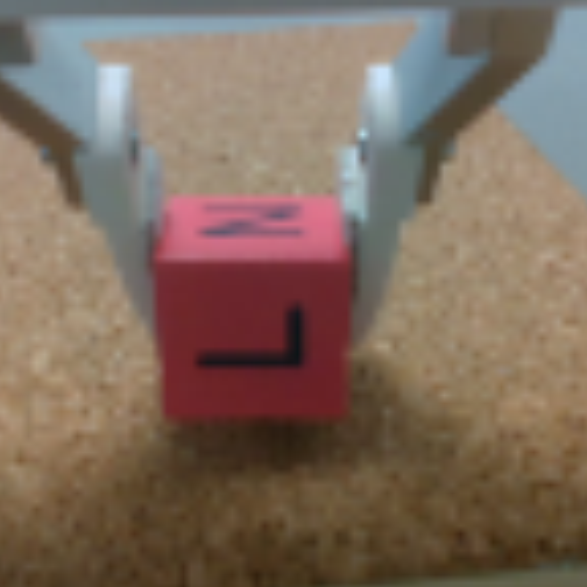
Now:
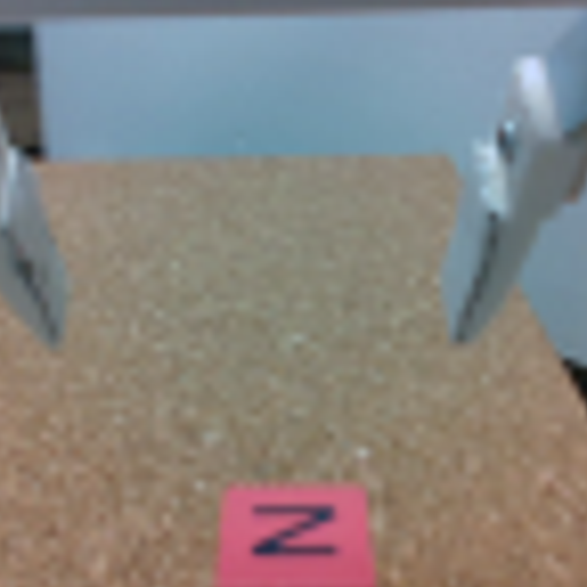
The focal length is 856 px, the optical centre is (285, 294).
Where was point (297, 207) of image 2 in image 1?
[261, 69]
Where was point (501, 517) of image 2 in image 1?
[500, 293]
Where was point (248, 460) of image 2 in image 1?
hidden
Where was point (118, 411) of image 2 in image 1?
[63, 233]
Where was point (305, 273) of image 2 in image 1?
[272, 116]
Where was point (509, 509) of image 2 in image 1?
[509, 285]
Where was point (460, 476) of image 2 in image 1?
[452, 263]
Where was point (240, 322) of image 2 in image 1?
[201, 157]
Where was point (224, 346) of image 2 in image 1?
[183, 177]
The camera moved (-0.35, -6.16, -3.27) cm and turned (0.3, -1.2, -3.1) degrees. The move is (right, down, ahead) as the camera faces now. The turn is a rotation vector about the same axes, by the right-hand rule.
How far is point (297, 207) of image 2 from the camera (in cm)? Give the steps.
Same point in image 1: (261, 69)
Lens distortion: small
With the camera's turn undone = (261, 69) rotated by (-0.3, 1.2, 3.1) degrees = (291, 73)
Parallax in y = 73 - 207 = -134 px
Pixels from centre = 73 - 294 = -221 px
Depth = (focal length · move down - pixels from centre · move ahead) / parallax = (856 · (-6.16) - (-221) · (-3.27)) / (-134) = (-5272.96 - 722.67) / (-134) = -5995.63 / (-134) = 44.7 cm
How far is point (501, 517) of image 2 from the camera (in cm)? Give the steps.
Same point in image 1: (500, 293)
Lens distortion: small
With the camera's turn undone = (500, 293) rotated by (-0.3, 1.2, 3.1) degrees = (519, 310)
Parallax in y = 310 - 517 = -207 px
Pixels from centre = 310 - 294 = 16 px
Depth = (focal length · move down - pixels from centre · move ahead) / parallax = (856 · (-6.16) - 16 · (-3.27)) / (-207) = (-5272.96 - (-52.32)) / (-207) = -5220.64 / (-207) = 25.2 cm
